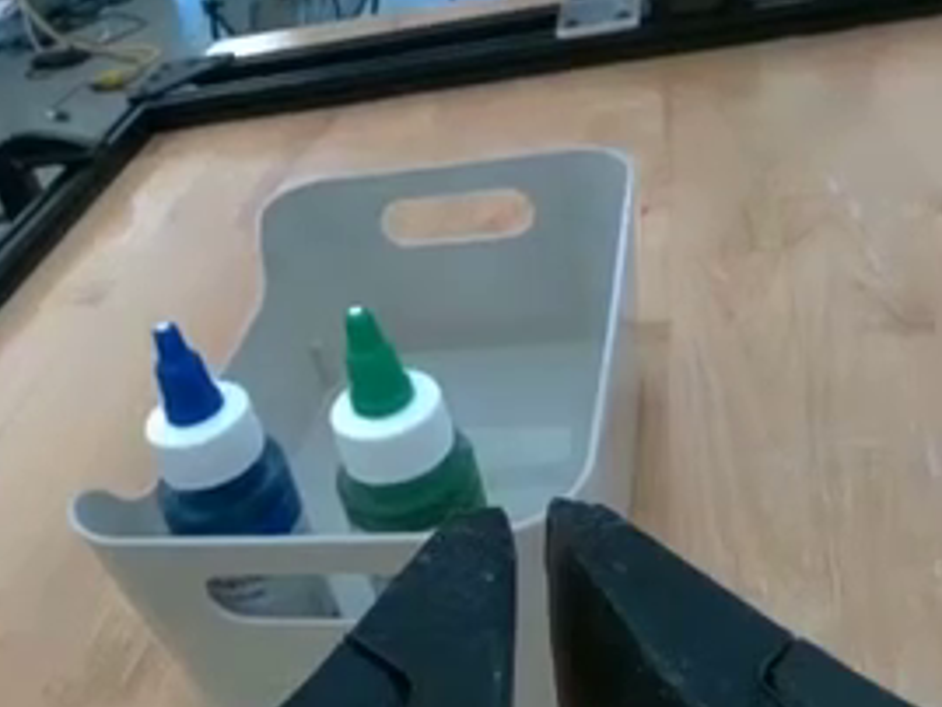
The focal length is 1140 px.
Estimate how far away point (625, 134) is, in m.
0.621
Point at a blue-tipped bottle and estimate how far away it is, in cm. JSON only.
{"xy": [229, 495], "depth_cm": 28.2}
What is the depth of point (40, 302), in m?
0.621
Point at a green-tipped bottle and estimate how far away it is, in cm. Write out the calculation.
Location: (414, 484)
Opposite edges: (338, 437), (444, 401)
Size in pixels = sqrt((444 - 338)^2 + (437 - 401)^2) = 112 px
Physical size: about 2.7 cm
Distance = focal length * physical size / size in pixels = 1140 * 2.7 / 112 = 27.5 cm
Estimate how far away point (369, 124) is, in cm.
73.2
